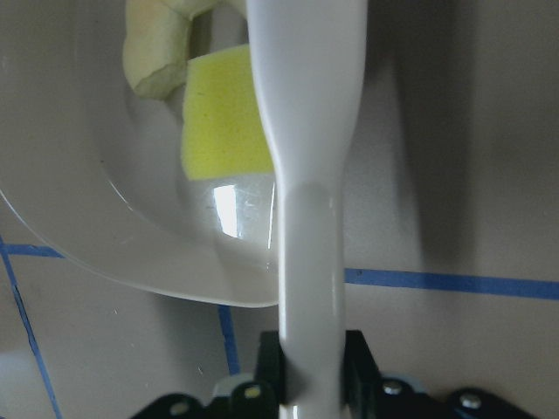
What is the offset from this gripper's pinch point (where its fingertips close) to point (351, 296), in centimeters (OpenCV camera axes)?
(2.9, -0.6, 8.5)

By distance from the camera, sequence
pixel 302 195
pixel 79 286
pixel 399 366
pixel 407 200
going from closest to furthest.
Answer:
pixel 302 195
pixel 407 200
pixel 399 366
pixel 79 286

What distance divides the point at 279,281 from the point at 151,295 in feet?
0.679

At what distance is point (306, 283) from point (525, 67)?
137 millimetres

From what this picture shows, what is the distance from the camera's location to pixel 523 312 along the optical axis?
0.208m

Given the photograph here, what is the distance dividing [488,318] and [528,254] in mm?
42

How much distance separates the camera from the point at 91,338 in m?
0.365

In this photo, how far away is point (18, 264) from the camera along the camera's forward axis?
14.59 inches

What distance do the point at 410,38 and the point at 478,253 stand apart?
0.112 metres

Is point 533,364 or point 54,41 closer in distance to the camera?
point 533,364

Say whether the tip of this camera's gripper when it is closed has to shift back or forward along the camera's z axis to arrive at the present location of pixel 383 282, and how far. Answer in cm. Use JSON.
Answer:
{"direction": "forward", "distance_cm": 7.4}

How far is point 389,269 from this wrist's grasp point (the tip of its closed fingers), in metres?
0.089

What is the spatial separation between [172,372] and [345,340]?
244mm

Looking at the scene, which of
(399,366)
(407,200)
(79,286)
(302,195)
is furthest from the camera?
(79,286)

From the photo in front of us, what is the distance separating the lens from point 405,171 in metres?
0.209

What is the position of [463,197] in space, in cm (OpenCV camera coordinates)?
(8.9, -0.5, 20.2)

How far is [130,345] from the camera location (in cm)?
34.7

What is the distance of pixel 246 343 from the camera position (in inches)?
11.41

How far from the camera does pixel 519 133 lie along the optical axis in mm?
184

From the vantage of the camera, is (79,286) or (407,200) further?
(79,286)

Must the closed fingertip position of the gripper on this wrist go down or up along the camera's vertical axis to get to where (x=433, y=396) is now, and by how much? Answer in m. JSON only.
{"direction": "down", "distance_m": 0.055}

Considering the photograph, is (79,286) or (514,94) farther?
(79,286)

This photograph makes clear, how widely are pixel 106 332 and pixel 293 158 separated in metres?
0.299

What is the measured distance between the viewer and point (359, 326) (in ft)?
0.818

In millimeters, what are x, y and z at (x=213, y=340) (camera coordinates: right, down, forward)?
(-53, 100, 302)

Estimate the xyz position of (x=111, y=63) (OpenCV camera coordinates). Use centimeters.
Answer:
(-11.1, -9.2, 25.8)

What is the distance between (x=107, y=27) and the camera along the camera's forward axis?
251 mm
